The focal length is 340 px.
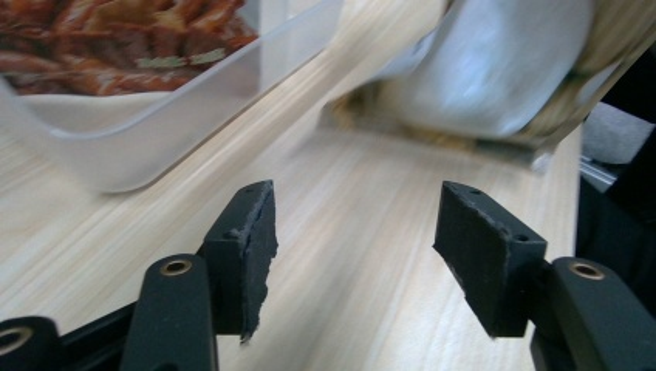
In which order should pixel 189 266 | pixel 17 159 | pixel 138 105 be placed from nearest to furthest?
pixel 189 266 < pixel 17 159 < pixel 138 105

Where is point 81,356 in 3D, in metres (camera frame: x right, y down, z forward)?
(-0.043, 0.030, 0.058)

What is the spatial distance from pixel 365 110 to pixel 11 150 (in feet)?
0.64

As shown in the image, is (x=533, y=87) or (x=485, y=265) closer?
(x=485, y=265)

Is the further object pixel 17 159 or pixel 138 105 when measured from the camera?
pixel 138 105

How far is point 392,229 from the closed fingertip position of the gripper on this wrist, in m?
0.08

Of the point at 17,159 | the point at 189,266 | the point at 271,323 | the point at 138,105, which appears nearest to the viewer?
the point at 189,266

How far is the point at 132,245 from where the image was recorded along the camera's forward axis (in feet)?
0.51

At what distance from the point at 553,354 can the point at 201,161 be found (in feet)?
0.58

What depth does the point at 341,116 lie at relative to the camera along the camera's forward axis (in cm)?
22.7

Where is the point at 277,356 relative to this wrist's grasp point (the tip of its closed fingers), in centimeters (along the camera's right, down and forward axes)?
(-3.1, 6.3, 2.5)

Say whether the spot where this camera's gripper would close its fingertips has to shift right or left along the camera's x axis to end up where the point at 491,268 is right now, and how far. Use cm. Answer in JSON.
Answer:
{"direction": "right", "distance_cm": 2.8}

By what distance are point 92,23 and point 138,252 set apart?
104mm

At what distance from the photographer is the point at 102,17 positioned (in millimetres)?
146

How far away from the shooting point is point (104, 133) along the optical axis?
12.7cm

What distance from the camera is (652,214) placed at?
0.33 m

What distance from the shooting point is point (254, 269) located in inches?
3.17

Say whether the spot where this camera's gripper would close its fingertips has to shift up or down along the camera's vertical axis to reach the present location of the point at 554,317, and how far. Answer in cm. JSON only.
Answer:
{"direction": "down", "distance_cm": 1.8}

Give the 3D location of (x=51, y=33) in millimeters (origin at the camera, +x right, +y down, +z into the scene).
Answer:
(-122, -67, 147)

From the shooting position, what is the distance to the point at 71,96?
0.20 metres

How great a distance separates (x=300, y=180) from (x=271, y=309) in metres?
0.07

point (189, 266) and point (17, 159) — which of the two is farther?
point (17, 159)

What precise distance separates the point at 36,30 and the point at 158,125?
6.6 cm

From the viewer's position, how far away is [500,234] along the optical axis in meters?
0.07

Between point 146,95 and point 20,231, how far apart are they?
10.1cm

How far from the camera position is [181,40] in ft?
0.55

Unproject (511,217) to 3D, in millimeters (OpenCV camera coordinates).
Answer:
(44, 8, 80)
